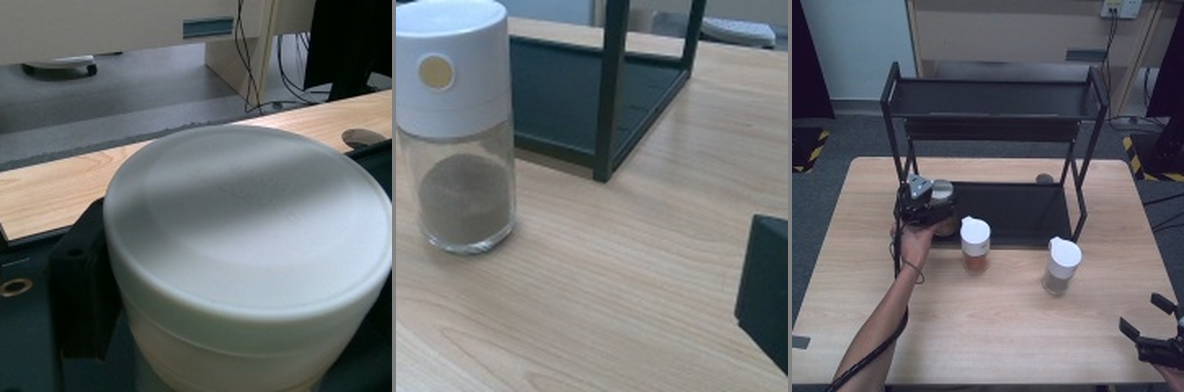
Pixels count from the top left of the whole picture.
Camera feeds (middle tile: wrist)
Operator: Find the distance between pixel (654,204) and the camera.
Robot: 328 millimeters
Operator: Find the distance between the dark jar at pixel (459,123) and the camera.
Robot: 218 millimeters
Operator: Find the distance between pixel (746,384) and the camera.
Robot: 223 millimeters
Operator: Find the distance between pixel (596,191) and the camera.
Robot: 336 millimeters
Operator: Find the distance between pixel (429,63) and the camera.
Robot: 198 millimeters
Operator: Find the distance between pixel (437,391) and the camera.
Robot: 203 millimeters
